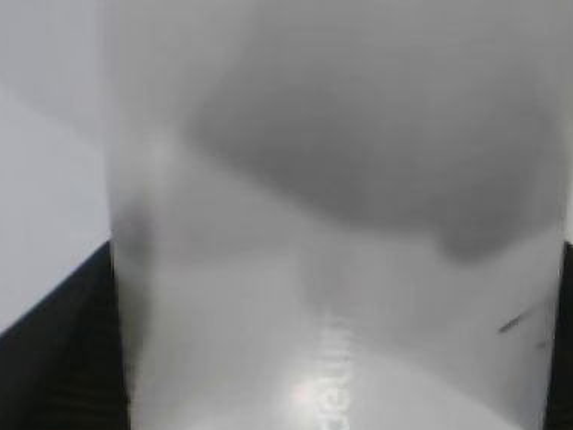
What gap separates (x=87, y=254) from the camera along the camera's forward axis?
0.238 meters

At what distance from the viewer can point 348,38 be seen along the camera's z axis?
9.6cm

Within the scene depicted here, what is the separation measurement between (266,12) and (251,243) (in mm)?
33

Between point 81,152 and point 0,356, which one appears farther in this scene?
point 81,152

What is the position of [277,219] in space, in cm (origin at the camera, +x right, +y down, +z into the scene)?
(-0.1, 0.1, 10.6)

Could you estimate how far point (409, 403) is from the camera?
4.62 inches

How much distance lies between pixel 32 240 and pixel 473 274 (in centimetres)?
16.6

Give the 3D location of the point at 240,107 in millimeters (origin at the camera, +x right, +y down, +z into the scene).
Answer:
(-6, -15, 101)

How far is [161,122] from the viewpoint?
102 millimetres

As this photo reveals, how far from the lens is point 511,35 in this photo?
3.75 inches

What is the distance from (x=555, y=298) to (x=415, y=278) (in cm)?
1.9

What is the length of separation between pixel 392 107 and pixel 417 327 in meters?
0.034

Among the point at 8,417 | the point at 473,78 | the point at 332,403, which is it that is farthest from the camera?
the point at 332,403

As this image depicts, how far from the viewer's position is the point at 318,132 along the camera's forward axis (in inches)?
3.97

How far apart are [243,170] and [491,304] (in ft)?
0.134

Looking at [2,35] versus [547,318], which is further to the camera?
[2,35]

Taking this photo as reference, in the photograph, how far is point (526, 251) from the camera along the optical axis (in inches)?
4.13

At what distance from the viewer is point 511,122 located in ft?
0.323

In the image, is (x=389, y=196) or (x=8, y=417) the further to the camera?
(x=389, y=196)

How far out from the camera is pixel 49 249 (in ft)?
0.781

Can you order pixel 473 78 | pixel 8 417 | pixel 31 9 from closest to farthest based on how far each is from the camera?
pixel 8 417 → pixel 473 78 → pixel 31 9

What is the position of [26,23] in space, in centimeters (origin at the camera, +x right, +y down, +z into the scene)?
(-7.1, -5.3, 20.6)

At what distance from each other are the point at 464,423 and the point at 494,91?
0.052 meters
